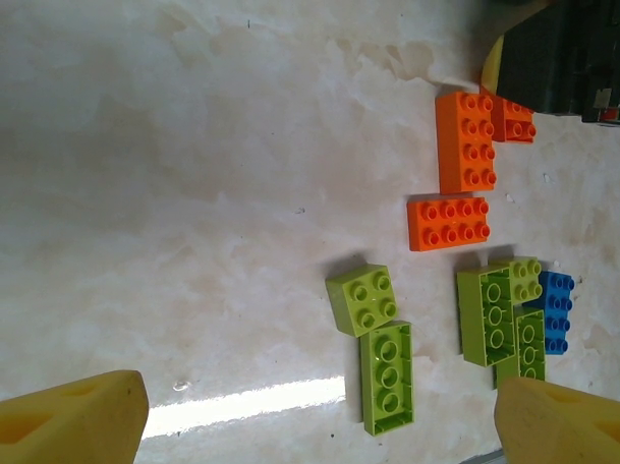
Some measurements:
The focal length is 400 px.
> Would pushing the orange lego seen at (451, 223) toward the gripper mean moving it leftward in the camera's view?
yes
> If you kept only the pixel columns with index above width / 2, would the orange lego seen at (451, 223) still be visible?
yes
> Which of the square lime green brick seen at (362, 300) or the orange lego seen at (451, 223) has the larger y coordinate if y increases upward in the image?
the orange lego
